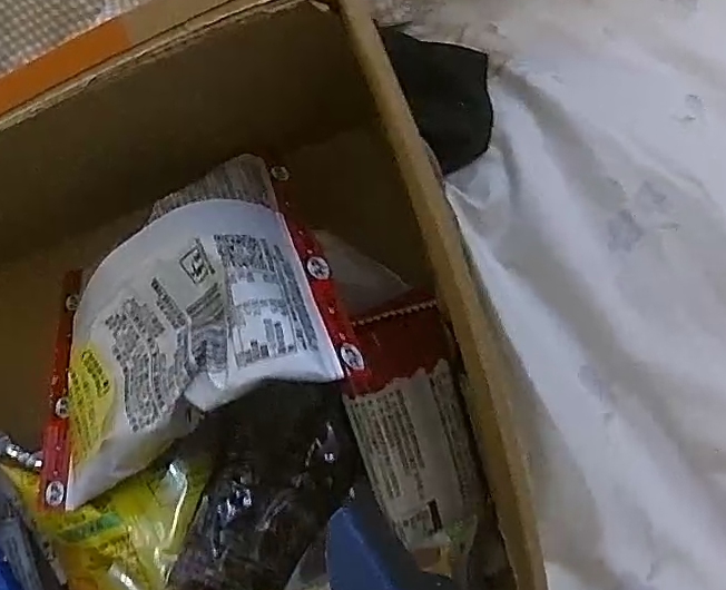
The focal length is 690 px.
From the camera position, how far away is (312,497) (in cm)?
21.3

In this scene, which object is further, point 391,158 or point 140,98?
point 391,158

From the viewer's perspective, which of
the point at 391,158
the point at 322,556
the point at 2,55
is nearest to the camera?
the point at 322,556

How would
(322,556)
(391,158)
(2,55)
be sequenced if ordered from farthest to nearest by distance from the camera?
(2,55) → (391,158) → (322,556)

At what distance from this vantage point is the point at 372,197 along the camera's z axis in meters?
0.248

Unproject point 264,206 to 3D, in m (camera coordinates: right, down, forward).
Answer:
(-0.029, -0.026, 0.203)

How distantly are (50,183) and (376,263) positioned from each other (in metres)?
0.114

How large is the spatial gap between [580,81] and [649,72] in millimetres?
36

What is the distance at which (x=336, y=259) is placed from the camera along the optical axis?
24.0cm

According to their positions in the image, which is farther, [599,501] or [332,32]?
[599,501]

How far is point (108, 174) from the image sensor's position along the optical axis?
212 millimetres

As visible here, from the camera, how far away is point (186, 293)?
0.616 ft

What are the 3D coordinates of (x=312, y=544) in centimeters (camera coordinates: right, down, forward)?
(-1.3, 7.7, 20.6)

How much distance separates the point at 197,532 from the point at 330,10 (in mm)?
152

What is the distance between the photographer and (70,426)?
0.201 m

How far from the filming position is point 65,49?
31.5cm

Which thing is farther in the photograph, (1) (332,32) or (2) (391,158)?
(2) (391,158)

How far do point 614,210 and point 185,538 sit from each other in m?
0.203

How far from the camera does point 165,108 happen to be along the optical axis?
0.182m

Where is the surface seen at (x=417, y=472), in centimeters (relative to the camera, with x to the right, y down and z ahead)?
(1.9, 5.5, 21.5)

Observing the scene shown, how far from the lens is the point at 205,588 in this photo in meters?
0.186

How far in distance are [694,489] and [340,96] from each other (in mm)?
178

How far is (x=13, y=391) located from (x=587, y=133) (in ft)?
0.887
